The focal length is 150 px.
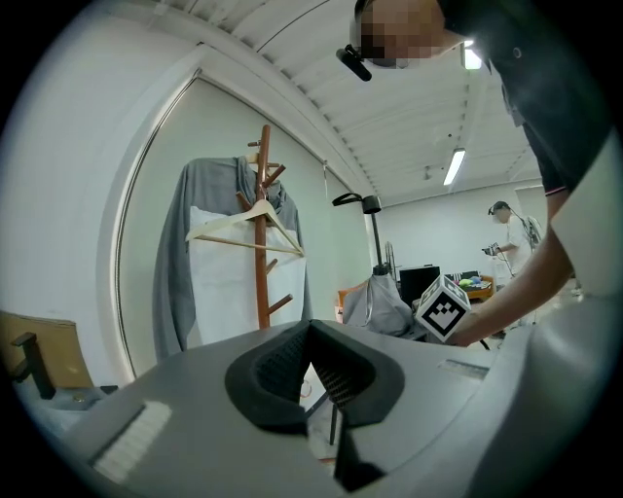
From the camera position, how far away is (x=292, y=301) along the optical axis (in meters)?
0.50

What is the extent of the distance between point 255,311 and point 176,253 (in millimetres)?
278

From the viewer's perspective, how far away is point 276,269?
0.50m

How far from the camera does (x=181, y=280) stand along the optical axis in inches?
9.35

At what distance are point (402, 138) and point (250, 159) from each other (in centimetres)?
244.2

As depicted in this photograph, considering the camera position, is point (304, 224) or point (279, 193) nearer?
point (279, 193)

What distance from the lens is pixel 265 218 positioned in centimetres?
42.9

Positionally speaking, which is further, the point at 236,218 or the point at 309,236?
the point at 309,236

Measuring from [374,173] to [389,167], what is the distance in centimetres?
33.3

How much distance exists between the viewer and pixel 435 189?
2959mm

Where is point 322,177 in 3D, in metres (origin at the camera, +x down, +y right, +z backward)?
(-0.937, 0.160, -1.856)

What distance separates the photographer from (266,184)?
17.19 inches

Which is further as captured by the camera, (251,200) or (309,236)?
(309,236)

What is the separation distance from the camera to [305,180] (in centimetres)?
151.0

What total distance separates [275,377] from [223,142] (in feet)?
3.89

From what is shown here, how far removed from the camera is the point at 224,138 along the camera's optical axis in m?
0.77

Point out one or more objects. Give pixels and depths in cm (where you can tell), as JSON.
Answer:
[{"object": "black hook handle", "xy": [371, 204], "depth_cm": 27.5}, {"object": "hanger", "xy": [242, 227]}, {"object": "grey coat", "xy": [177, 258], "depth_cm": 23.8}]

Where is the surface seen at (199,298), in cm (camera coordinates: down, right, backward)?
(11.2, -24.5, -26.8)
